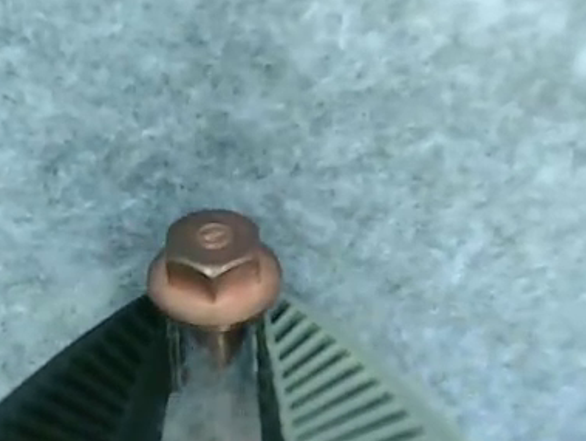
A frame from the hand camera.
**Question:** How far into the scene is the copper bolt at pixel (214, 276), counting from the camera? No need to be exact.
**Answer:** Somewhere near 4 inches.

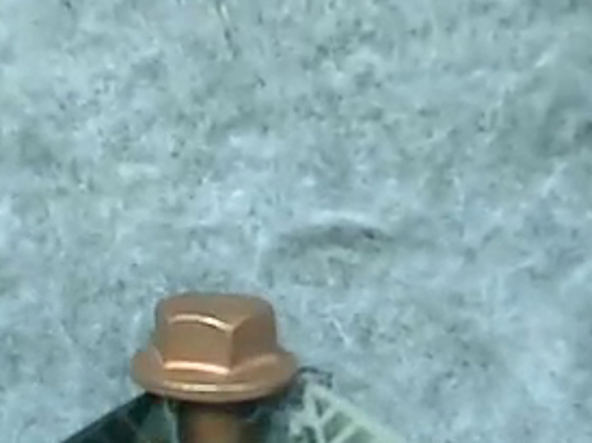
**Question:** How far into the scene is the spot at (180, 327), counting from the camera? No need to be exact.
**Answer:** Somewhere near 4 inches.

